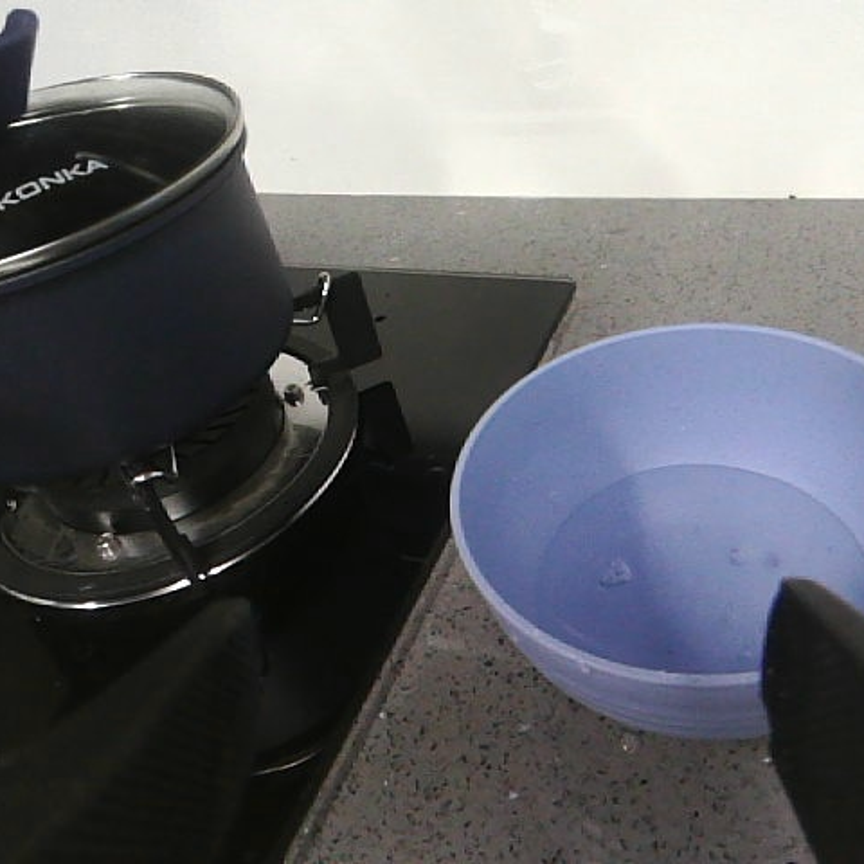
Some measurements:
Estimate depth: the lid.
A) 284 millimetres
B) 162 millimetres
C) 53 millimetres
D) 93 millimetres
A) 284 millimetres
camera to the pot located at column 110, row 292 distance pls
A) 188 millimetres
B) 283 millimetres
B) 283 millimetres
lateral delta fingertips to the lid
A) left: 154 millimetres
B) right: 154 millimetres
A) left: 154 millimetres
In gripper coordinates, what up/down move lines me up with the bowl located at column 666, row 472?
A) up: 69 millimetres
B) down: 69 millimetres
B) down: 69 millimetres
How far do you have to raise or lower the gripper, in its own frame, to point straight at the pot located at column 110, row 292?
Up: 8 millimetres.
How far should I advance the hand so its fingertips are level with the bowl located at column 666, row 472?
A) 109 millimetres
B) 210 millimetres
B) 210 millimetres
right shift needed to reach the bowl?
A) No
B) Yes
B) Yes
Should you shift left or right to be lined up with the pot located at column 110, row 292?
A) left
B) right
A) left
